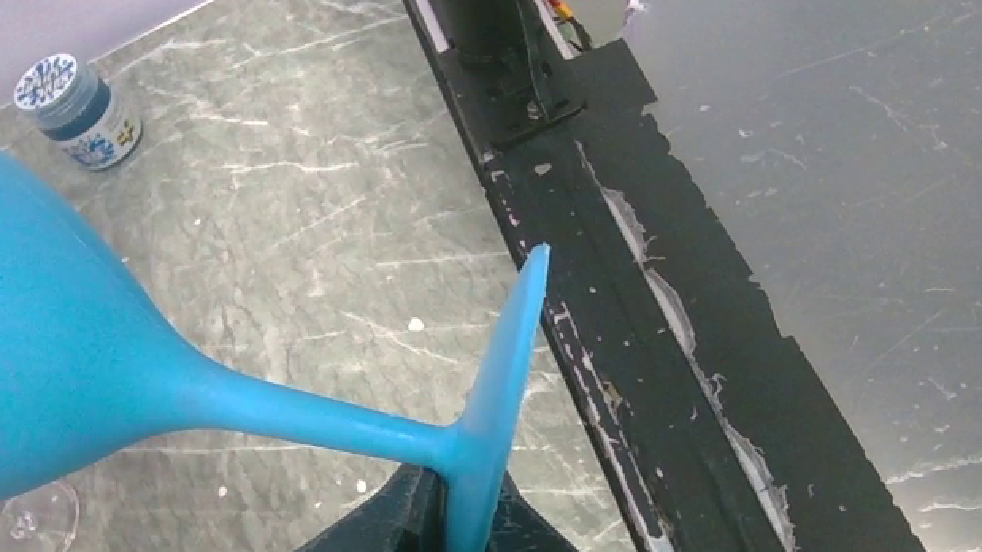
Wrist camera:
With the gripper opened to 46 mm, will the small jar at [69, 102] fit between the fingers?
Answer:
No.
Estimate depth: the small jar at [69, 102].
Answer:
523 mm.
